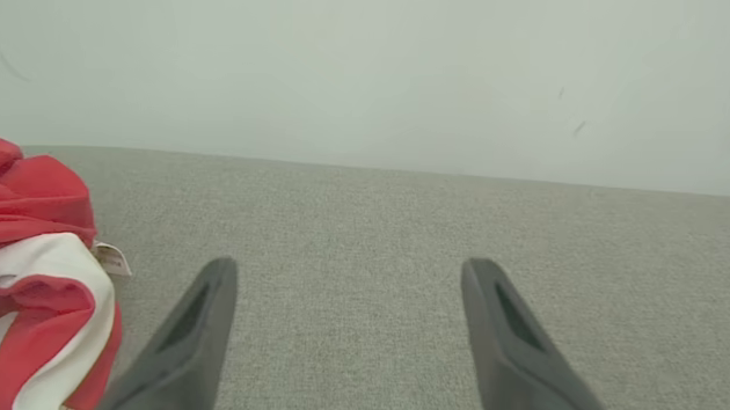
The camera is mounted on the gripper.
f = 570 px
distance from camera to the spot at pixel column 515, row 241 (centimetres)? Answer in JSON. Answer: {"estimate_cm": 36.2}
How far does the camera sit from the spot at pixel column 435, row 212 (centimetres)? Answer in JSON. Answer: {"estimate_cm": 38.8}
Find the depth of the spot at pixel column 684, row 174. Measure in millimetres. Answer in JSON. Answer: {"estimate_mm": 639}
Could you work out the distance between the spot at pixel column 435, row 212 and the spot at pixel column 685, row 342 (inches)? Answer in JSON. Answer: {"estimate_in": 6.6}
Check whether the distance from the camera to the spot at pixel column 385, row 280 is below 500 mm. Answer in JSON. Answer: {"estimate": true}
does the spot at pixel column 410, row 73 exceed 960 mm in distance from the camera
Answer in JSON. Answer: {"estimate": false}
